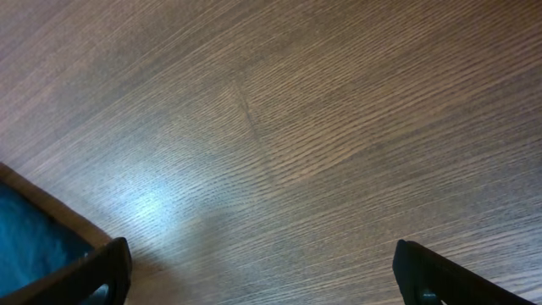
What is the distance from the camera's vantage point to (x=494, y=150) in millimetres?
175

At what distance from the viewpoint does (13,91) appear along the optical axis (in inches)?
12.72

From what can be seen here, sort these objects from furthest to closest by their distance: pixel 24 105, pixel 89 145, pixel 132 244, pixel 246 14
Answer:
pixel 24 105, pixel 89 145, pixel 132 244, pixel 246 14

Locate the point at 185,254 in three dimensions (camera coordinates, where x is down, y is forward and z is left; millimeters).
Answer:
(91, 243, 74)

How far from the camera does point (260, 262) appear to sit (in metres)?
0.221

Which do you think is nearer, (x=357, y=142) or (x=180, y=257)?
(x=357, y=142)

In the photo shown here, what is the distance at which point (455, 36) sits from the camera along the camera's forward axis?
0.604 ft

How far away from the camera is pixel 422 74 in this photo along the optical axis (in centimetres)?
18.9

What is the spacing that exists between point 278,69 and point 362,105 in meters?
0.072

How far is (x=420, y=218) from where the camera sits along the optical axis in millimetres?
187

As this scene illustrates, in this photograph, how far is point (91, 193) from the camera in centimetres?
27.9

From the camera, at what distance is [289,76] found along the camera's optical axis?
219 millimetres

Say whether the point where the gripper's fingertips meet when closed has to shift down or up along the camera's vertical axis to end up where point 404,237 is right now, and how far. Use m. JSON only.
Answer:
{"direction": "down", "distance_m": 0.025}

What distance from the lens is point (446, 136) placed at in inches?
7.23

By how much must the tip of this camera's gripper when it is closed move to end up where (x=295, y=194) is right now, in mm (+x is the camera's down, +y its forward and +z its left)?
(-1, 119, -22)

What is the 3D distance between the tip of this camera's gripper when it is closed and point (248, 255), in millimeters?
140

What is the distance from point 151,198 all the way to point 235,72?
13.9 cm

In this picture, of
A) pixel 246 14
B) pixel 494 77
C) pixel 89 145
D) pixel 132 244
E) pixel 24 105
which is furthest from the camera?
pixel 24 105

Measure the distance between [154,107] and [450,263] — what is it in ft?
0.830

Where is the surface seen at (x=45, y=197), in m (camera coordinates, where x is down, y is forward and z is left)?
(0.051, 0.300, 0.246)

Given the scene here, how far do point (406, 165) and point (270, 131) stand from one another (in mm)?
103

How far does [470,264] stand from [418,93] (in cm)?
11.8

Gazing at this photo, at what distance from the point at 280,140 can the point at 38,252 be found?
0.277 m

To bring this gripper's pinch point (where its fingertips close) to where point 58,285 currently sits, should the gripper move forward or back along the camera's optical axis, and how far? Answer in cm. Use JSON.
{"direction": "back", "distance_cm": 3.3}

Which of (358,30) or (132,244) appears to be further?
(132,244)

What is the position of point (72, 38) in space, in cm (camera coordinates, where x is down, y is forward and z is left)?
(-12.3, 29.6, 21.4)
